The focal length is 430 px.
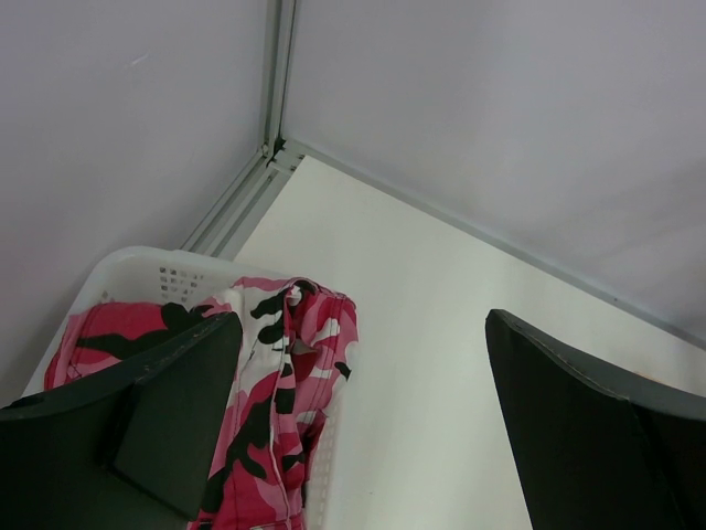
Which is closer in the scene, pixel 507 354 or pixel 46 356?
pixel 507 354

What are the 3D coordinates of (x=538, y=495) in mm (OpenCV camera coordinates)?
(44, 56, 104)

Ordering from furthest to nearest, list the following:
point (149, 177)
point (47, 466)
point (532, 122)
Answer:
point (532, 122) > point (149, 177) > point (47, 466)

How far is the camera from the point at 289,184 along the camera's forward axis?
2.106ft

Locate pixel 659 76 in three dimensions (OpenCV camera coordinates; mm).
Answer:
(315, -198, 446)

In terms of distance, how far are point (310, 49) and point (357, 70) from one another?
68mm

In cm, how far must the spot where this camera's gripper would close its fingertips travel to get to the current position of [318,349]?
26.0

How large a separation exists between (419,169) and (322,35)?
229 mm

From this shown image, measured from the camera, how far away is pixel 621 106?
1.577ft

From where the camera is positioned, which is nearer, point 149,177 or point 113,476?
point 113,476

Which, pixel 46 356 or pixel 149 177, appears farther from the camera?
pixel 149 177

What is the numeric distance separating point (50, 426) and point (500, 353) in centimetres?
11.4

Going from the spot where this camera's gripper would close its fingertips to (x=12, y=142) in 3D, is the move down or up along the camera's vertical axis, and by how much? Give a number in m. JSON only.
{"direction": "up", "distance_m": 0.098}

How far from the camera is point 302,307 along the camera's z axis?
0.404 metres

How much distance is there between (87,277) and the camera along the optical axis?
0.422 meters

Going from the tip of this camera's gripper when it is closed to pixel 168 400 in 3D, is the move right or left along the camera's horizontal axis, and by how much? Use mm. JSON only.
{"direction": "left", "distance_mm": 44}

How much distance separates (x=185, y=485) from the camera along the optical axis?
106mm

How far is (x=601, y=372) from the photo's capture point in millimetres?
88

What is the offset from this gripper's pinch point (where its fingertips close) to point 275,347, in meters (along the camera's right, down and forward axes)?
(-0.071, 0.050, 0.215)

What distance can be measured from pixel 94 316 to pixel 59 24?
0.741 feet

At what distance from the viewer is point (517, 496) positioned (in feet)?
1.634

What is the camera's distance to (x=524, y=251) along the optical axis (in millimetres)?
694

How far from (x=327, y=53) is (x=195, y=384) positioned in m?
0.544

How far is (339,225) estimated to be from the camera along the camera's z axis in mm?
628

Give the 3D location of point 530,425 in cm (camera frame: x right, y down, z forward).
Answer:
(4.4, 4.1, 10.9)

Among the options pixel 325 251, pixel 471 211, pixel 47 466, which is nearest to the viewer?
pixel 47 466

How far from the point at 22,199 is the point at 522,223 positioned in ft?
1.999
